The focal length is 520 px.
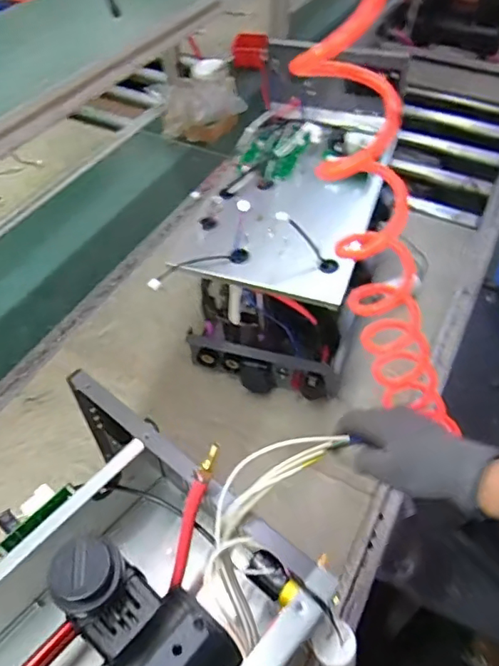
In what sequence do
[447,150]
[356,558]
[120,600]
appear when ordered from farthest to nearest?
1. [447,150]
2. [356,558]
3. [120,600]

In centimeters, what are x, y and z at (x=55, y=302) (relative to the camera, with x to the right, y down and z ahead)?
(-37.3, -5.8, 101.1)

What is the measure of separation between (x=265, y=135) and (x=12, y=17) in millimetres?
536

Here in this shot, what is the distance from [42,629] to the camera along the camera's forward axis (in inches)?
22.41

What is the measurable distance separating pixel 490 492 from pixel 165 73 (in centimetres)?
147.8

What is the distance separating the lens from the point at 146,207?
125.1 cm

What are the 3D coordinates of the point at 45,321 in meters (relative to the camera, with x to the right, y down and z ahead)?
(-0.389, -0.022, 1.002)

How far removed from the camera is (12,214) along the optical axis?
125.9cm

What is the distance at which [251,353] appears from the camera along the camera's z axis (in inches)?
33.58

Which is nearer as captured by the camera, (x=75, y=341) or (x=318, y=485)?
(x=318, y=485)

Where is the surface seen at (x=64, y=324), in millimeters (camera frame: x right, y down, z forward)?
(-354, -16, 1005)

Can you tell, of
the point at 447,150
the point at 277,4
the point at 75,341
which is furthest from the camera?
the point at 447,150

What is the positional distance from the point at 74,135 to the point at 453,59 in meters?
1.196

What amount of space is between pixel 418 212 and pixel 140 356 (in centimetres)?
71.3

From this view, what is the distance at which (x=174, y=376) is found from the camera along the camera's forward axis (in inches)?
35.82

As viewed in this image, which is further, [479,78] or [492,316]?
[479,78]

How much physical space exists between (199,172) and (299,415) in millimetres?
765

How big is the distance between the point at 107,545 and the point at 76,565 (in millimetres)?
30

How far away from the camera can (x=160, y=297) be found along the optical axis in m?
1.038

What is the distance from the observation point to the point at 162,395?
90.3 cm

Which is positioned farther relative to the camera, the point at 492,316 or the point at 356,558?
the point at 492,316

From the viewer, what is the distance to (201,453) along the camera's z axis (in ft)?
2.850

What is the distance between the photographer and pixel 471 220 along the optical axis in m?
1.209
